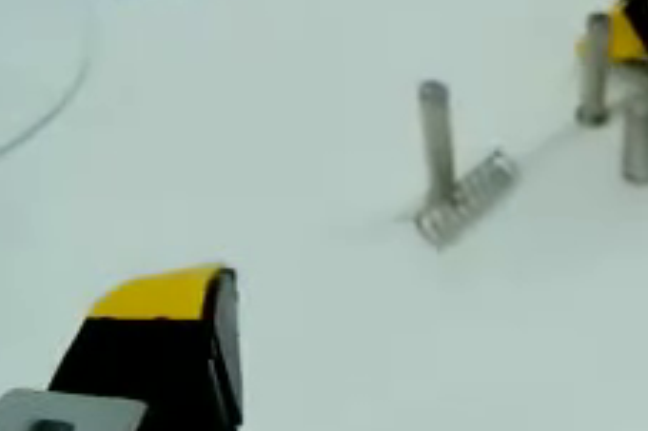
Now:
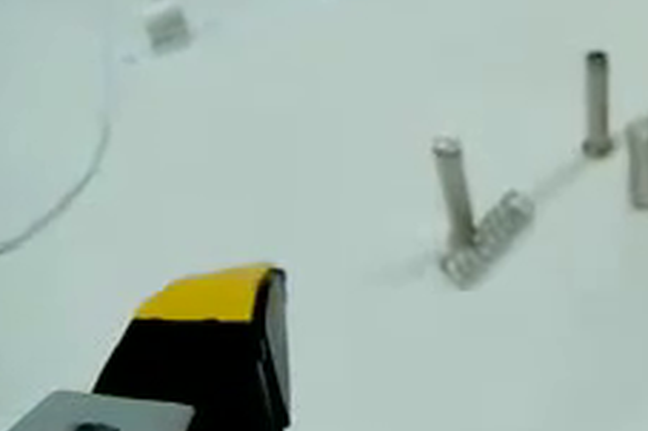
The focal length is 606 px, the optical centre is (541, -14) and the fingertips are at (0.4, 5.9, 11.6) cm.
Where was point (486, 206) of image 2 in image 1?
[469, 165]
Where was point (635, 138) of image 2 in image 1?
[631, 110]
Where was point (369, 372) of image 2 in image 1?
[331, 328]
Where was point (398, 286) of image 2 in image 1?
[371, 242]
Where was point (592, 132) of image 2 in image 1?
[587, 99]
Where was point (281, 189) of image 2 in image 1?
[259, 132]
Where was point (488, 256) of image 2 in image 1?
[468, 215]
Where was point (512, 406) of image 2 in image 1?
[481, 376]
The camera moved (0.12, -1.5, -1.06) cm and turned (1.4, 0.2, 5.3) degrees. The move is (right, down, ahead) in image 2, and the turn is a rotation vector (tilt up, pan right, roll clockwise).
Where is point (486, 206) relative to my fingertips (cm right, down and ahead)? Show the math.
Match in image 1: (469, 165)
Lens distortion: too large to triangulate
Estimated depth ≈ 27.9 cm
Right of the camera ≈ -2.7 cm
Down from the camera ≈ 10.7 cm
Offset = (right, down, depth) - fingertips = (-2.7, 10.7, 27.9) - (0.4, 5.9, 11.6) = (-3.1, 4.8, 16.3) cm
Would the fingertips close on that exact spot? no
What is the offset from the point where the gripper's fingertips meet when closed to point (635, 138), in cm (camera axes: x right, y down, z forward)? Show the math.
Match in image 1: (631, 110)
Lens distortion: too large to triangulate
Estimated depth ≈ 30.3 cm
Right of the camera ≈ 4.8 cm
Down from the camera ≈ 7.8 cm
Offset = (right, down, depth) - fingertips = (4.8, 7.8, 30.3) - (0.4, 5.9, 11.6) = (4.4, 1.9, 18.7) cm
Would the fingertips close on that exact spot? no
